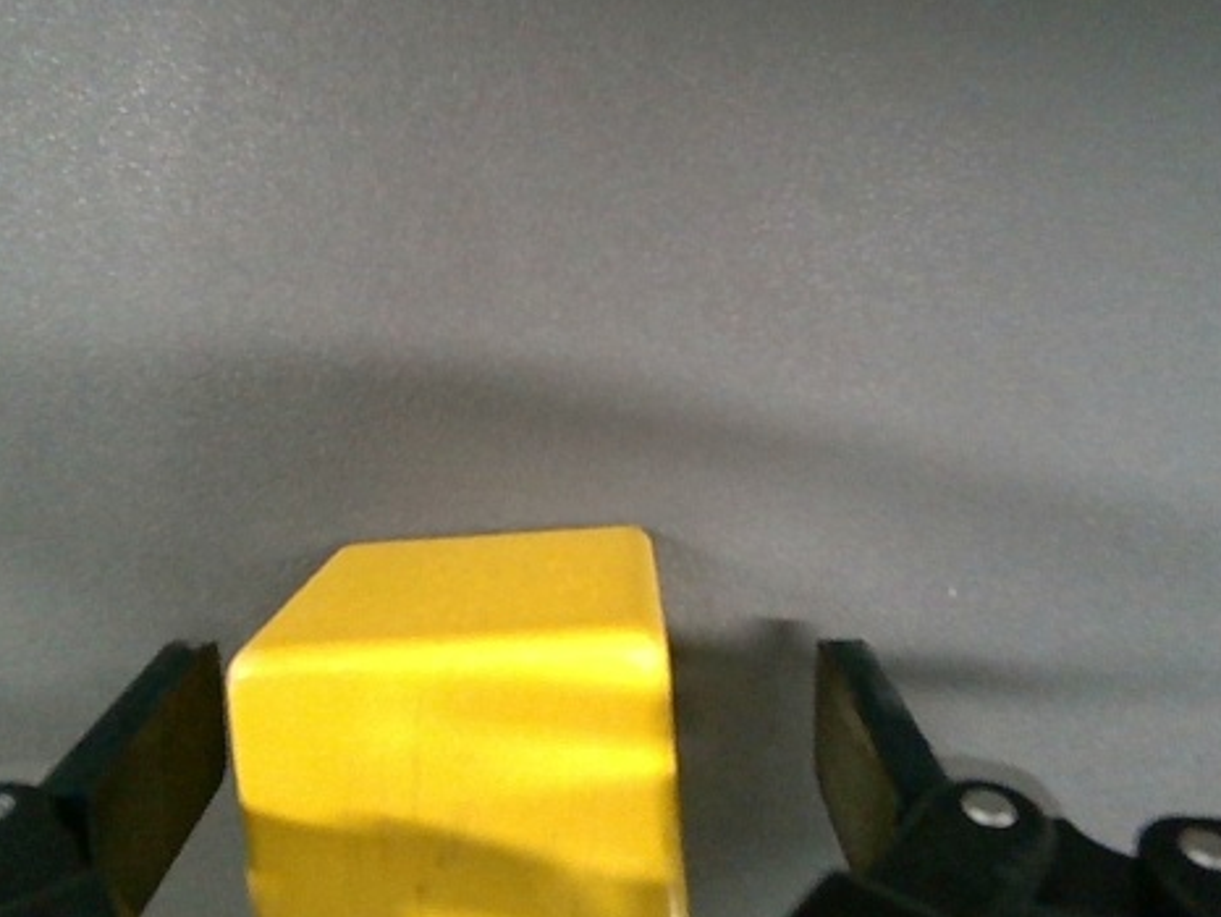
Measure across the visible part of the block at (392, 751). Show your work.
Real size ≈ 4.9 cm
Endpoints: (233, 762), (675, 732)
Size in the image = √((675 - 233)² + (762 - 732)²) = 443 px
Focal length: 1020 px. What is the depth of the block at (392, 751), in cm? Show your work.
Distance = focal length · real size / size in the image = 1020 · 4.9 / 443 = 11.3 cm
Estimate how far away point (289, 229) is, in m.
0.160
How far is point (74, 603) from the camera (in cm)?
16.2
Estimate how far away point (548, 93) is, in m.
0.158
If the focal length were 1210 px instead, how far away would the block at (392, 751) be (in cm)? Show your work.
Distance = focal length · real size / size in the image = 1210 · 4.9 / 443 = 13.4 cm
